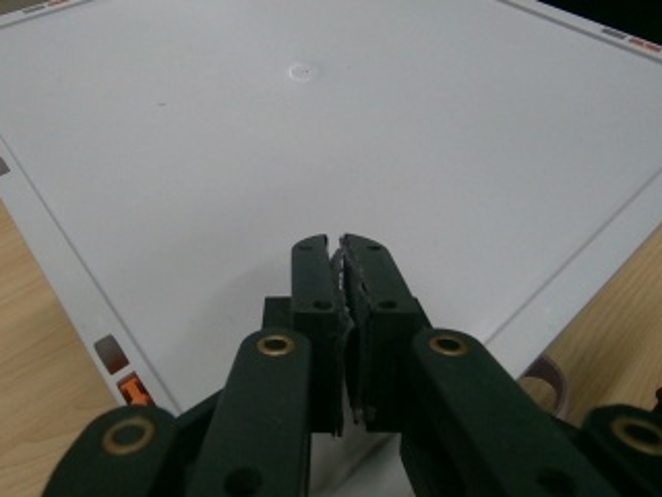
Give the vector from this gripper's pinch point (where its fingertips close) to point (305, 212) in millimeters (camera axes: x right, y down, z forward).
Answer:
(-7, -18, 18)

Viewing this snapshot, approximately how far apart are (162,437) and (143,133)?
0.125 meters

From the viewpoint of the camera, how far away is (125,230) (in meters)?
0.123

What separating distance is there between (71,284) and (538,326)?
0.116 meters

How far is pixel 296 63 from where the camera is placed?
0.602ft

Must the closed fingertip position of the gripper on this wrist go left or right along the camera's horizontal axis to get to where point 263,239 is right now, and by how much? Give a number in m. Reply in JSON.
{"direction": "left", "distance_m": 0.018}

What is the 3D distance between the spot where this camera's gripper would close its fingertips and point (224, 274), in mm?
27

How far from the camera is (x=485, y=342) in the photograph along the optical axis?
109mm

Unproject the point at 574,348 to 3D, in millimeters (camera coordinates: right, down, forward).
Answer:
(155, 64, 302)

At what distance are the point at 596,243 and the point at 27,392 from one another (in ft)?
0.984

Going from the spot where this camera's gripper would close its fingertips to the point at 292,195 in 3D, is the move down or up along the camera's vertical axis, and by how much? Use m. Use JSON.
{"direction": "up", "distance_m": 0.024}

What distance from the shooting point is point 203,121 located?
15.6 cm

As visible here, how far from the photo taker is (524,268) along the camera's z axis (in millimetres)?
124

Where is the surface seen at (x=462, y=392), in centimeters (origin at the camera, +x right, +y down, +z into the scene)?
(1.7, 1.9, 6.0)

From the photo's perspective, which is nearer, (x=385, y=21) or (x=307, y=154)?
(x=307, y=154)

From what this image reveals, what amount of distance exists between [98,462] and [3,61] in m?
0.196

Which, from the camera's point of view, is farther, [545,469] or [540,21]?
[540,21]

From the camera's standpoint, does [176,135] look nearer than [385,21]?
Yes

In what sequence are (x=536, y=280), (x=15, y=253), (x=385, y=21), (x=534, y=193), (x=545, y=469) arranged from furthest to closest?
1. (x=15, y=253)
2. (x=385, y=21)
3. (x=534, y=193)
4. (x=536, y=280)
5. (x=545, y=469)

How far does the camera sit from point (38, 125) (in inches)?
5.88

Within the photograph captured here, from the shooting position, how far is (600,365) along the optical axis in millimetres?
296

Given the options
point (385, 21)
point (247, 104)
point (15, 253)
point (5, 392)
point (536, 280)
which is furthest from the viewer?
point (15, 253)

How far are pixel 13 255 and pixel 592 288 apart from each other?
366 millimetres

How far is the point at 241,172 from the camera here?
141mm

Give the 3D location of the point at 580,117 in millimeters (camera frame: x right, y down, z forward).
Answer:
(88, -47, 168)

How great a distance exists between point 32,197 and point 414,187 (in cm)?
11.6

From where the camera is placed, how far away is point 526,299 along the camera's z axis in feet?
0.384
